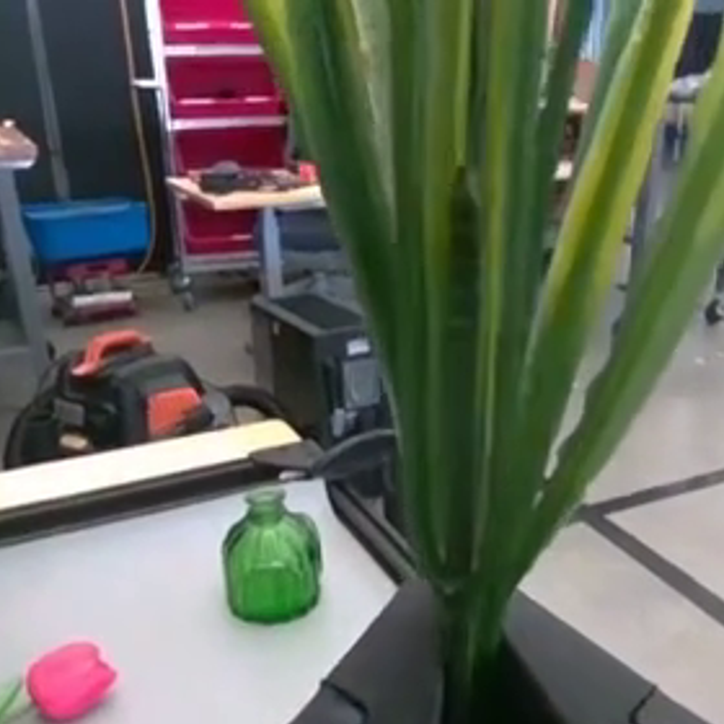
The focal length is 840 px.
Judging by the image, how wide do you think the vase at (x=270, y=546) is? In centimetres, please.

I'd put it at 6.3cm.

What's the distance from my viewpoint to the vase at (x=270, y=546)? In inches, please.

Around 21.4in.

